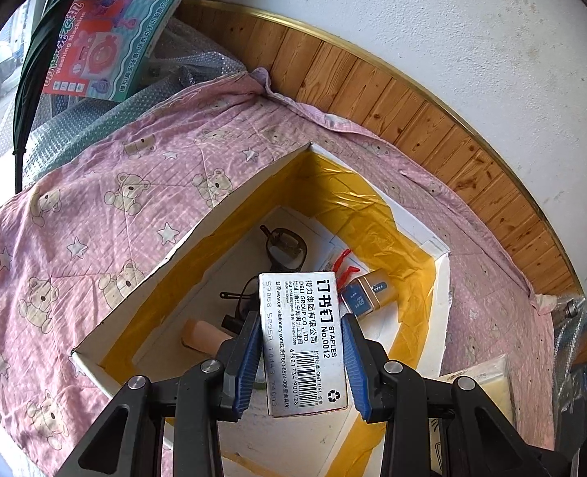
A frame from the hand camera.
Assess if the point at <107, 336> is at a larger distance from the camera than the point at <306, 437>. No
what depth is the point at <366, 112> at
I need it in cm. From the lens, the point at <366, 112> is about 53.9 cm away.
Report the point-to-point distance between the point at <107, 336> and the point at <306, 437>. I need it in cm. The point at <107, 336> and the point at <306, 437> sit about 21.2 cm from each other.
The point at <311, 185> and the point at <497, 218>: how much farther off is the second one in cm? From the camera, the point at <497, 218> is more distant than the point at <311, 185> by 22.9 cm.
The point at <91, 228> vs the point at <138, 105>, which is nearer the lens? Out of the point at <91, 228> and the point at <138, 105>, closest to the camera is the point at <91, 228>.
